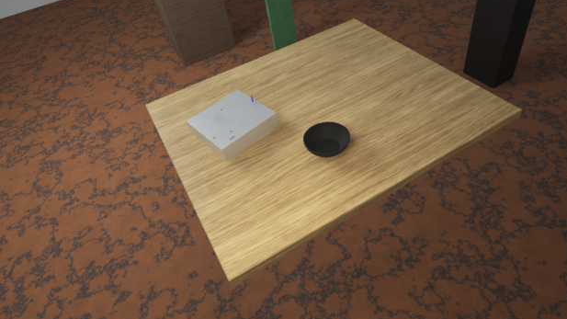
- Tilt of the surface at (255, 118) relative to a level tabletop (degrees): 0
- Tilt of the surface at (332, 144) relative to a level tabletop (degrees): 1
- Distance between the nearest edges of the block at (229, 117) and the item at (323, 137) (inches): 5
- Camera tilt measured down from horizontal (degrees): 45
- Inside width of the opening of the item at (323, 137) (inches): 5
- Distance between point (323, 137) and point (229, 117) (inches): 11
